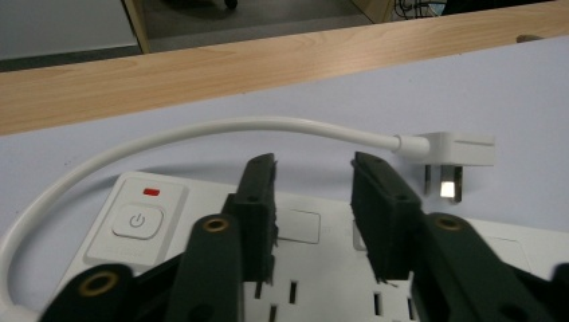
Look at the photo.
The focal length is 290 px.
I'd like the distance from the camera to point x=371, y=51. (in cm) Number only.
29.6
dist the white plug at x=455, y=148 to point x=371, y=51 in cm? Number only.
18.5
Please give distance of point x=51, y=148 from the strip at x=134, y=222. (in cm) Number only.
9.6
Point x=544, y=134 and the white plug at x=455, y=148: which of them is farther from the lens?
point x=544, y=134
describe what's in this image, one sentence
Two black gripper fingers are over a white power strip on a white surface, with its cable curving around to a plug on the right.
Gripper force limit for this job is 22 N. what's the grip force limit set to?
22 N
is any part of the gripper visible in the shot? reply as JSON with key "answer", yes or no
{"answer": "yes"}
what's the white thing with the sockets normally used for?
Powering several devices from one outlet
